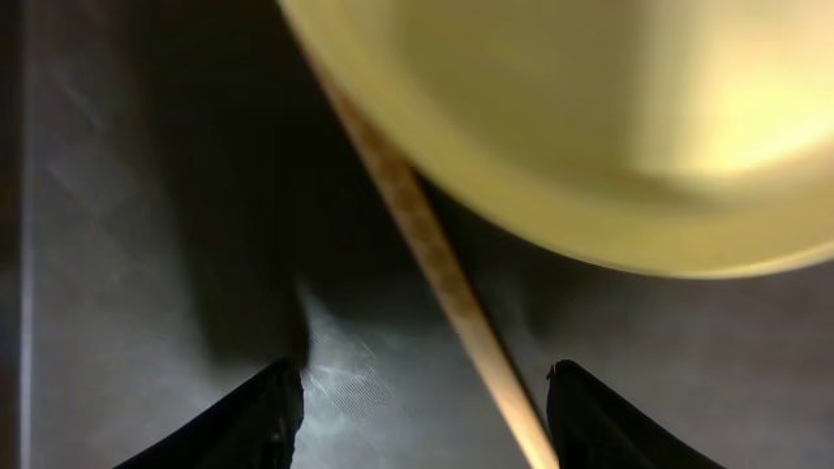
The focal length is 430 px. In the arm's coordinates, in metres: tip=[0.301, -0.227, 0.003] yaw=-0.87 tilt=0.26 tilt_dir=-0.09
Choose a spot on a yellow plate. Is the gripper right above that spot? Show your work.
Yellow plate: pixel (560, 117)
Spot straight below the gripper: (408, 358)
Gap right in the picture ≈ 0.033 m
Gap up in the picture ≈ 0.058 m
Picture right, in the arm's axes = (cos(yaw), sin(yaw)) = (cos(-0.87), sin(-0.87)) = (0.645, -0.764)
Picture up, in the arm's axes = (-sin(yaw), cos(yaw)) = (0.764, 0.645)
Move = gap right × picture right + gap up × picture up = 0.033 × (0.645, -0.764) + 0.058 × (0.764, 0.645) = (0.066, 0.012) m
Goal = tip + move = (0.301, -0.227) + (0.066, 0.012) = (0.367, -0.215) m
Distance to move = √(0.066² + 0.012²) = 0.067 m
Lined up (within 0.02 m)? 0.067 ≥ 0.02, so no
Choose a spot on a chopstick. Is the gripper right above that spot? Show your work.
Chopstick: pixel (420, 224)
Spot straight below the gripper: (408, 358)
Gap right in the picture ≈ 0.002 m
Gap up in the picture ≈ 0.035 m
Picture right, in the arm's axes = (cos(yaw), sin(yaw)) = (cos(-0.87), sin(-0.87)) = (0.645, -0.764)
Picture up, in the arm's axes = (-sin(yaw), cos(yaw)) = (0.764, 0.645)
Move = gap right × picture right + gap up × picture up = 0.002 × (0.645, -0.764) + 0.035 × (0.764, 0.645) = (0.028, 0.021) m
Goal = tip + move = (0.301, -0.227) + (0.028, 0.021) = (0.329, -0.206) m
Distance to move = √(0.028² + 0.021²) = 0.035 m
Lined up (within 0.02 m)? 0.035 ≥ 0.02, so no
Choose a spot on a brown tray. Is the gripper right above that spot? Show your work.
Brown tray: pixel (117, 235)
Spot straight below the gripper: (408, 358)
Gap right in the picture ≈ -0.061 m
Gap up in the picture ≈ 0.033 m
Picture right, in the arm's axes = (cos(yaw), sin(yaw)) = (cos(-0.87), sin(-0.87)) = (0.645, -0.764)
Picture up, in the arm's axes = (-sin(yaw), cos(yaw)) = (0.764, 0.645)
Move = gap right × picture right + gap up × picture up = -0.061 × (0.645, -0.764) + 0.033 × (0.764, 0.645) = (-0.014, 0.068) m
Goal = tip + move = (0.301, -0.227) + (-0.014, 0.068) = (0.287, -0.159) m
Distance to move = √((-0.014)² + 0.068²) = 0.069 m
Lined up (within 0.02 m)? 0.069 ≥ 0.02, so no
